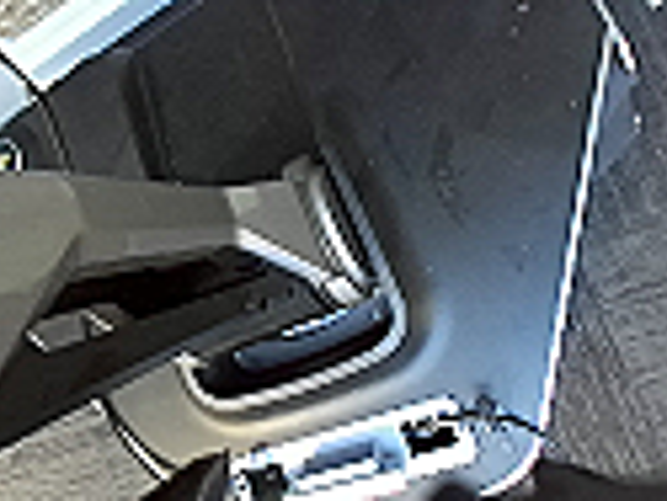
Prompt: Camera-to-point at (x=450, y=146) range?
A: 829 mm B: 395 mm
Response: B

Prompt: Tell me the distance between the point at (x=274, y=279) and the point at (x=653, y=407).
A: 915 mm B: 603 mm C: 398 mm D: 263 mm
Response: B

Prompt: Give an estimate of the distance between the point at (x=594, y=285) and the point at (x=600, y=189).
A: 127 mm B: 185 mm
Response: A

Prompt: From where the camera stands, is the point at (x=594, y=285) or the point at (x=274, y=279) closer?
A: the point at (x=274, y=279) B: the point at (x=594, y=285)
Response: A

Prompt: does the point at (x=600, y=66) sit closer to the lens than the point at (x=664, y=285) does
A: Yes B: No
Response: A

